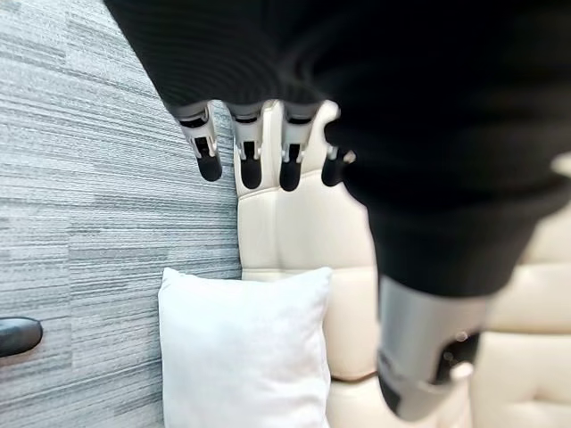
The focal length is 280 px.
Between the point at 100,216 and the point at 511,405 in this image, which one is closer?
the point at 100,216

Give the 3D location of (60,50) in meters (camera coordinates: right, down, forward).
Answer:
(-0.462, -0.361, 0.554)

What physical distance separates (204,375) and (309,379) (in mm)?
200

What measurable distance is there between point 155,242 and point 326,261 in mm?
403

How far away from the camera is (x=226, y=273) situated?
2.489 feet

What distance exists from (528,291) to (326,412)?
68.7cm

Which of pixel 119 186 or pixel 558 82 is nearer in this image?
pixel 558 82

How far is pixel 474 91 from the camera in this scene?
48 mm

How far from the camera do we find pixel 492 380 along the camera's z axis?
2.681 ft

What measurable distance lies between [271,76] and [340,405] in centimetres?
57.8

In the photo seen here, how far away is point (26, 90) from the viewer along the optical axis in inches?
20.32

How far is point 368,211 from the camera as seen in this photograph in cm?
6.8

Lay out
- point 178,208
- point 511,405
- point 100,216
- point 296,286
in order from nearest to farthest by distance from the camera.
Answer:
point 296,286
point 100,216
point 178,208
point 511,405

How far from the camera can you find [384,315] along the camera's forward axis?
83 mm

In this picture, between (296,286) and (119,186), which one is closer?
(296,286)

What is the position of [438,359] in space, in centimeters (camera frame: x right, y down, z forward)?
(4.0, 3.6, 7.6)

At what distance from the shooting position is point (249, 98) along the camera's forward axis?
0.282 feet

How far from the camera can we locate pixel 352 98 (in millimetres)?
60

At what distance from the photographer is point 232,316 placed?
502 millimetres

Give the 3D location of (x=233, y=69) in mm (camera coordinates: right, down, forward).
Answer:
(-15, -42, 74)

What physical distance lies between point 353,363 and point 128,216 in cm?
55.7

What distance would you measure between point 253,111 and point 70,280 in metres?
0.617

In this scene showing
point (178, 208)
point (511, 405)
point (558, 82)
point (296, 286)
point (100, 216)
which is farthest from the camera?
point (511, 405)
